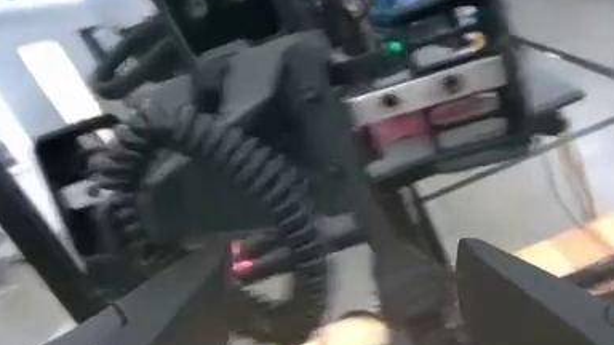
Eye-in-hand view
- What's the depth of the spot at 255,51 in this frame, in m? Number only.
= 0.165
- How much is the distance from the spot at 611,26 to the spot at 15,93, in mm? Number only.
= 4883
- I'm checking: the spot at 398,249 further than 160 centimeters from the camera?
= no
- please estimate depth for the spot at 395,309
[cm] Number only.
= 63.0
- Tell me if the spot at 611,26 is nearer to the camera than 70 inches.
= no
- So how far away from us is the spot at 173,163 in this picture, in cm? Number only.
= 11.4
